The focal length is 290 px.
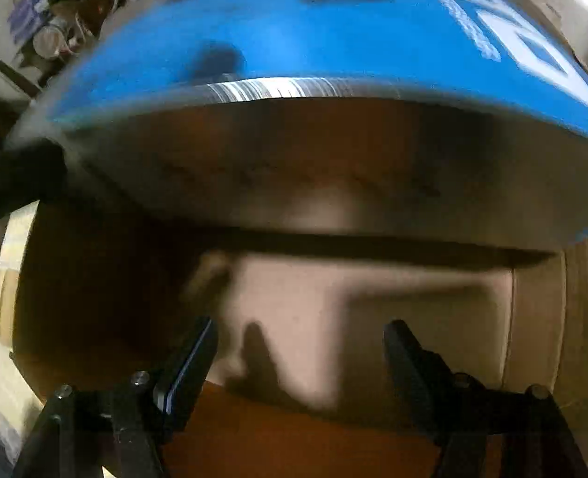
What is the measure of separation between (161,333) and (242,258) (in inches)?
3.03

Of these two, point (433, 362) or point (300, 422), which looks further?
point (300, 422)

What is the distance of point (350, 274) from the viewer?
0.149 m

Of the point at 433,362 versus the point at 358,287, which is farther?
the point at 358,287

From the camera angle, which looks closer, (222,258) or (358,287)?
(358,287)

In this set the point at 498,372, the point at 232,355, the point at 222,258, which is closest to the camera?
the point at 498,372

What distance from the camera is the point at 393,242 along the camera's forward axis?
0.148 m

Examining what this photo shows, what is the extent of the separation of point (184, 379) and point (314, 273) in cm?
9.3

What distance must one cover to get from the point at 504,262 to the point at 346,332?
0.312 feet

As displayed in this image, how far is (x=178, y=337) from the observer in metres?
0.167

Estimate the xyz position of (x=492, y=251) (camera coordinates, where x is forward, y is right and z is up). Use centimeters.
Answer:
(12.9, 10.7, -0.6)

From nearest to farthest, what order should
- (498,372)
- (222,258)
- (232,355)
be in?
(498,372) < (232,355) < (222,258)

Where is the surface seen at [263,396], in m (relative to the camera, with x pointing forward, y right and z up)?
(0.139, -0.017, -0.085)

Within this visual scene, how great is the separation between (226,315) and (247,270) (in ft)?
0.097

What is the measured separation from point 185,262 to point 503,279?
7.59 inches

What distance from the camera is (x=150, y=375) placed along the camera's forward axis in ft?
0.239

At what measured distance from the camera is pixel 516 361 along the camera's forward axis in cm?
10.0

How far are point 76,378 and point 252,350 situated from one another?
111mm

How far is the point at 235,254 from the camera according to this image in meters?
0.173

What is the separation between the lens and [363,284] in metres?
0.145

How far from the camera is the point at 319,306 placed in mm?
148

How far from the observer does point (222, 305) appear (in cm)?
16.4

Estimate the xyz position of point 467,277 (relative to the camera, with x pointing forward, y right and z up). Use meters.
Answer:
(0.130, 0.090, -0.020)
